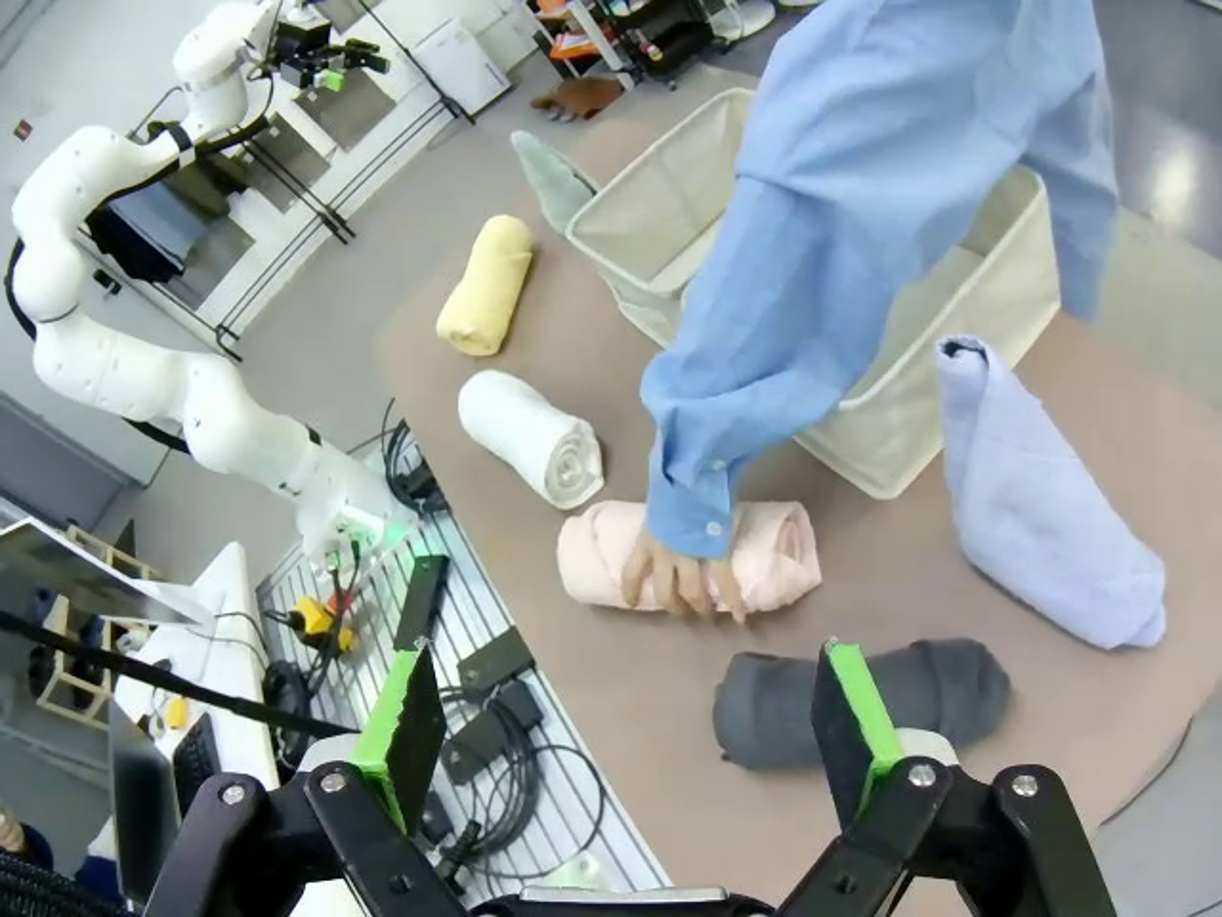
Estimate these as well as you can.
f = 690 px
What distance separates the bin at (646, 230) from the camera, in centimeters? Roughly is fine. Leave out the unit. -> 80
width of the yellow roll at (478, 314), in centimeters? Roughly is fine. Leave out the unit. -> 9
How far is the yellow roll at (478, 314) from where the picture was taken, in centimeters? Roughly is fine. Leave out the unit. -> 89
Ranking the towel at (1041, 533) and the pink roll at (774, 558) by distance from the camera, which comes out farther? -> pink roll
